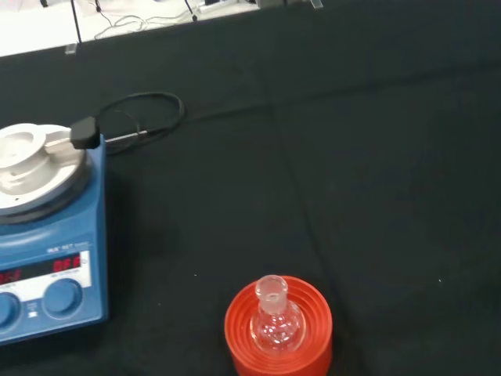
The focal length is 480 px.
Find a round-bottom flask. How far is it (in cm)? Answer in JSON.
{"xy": [275, 323], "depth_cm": 41.2}
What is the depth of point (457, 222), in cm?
54.5
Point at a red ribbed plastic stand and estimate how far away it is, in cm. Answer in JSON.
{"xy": [283, 364], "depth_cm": 40.2}
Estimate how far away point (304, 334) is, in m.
0.424
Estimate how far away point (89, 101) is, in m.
0.805
